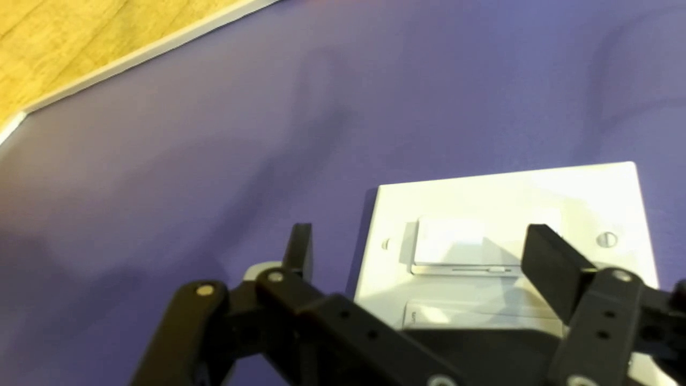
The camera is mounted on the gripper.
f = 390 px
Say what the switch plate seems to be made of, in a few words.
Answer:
White plastic
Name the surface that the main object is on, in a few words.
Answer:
A flat purple surface
Give the depth of pixel <59, 326> relative to the camera. Use a full sentence.
Answer:
From the look of it, pixel <59, 326> is 31.9 cm from the camera.
is the rocker near <477, 318> behind pixel <42, 119> depth-wise
Reply YES or NO.
Answer:
NO
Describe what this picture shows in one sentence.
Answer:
A black two-fingered gripper is positioned over a white switch plate with rocker switches on a purple surface, with a yellowish wood-look area in the upper left corner.
